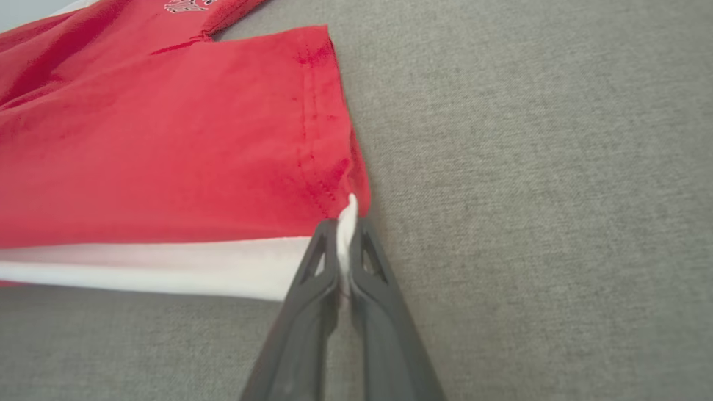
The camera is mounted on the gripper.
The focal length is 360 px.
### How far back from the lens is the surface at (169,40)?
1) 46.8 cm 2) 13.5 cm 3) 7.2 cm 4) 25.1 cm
4

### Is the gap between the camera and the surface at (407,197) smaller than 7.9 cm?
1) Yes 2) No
2

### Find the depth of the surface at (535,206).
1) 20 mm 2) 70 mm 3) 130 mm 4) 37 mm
3

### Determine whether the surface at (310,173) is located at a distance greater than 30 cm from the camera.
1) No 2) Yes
1

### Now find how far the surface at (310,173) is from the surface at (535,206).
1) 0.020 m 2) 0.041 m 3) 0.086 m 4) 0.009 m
3

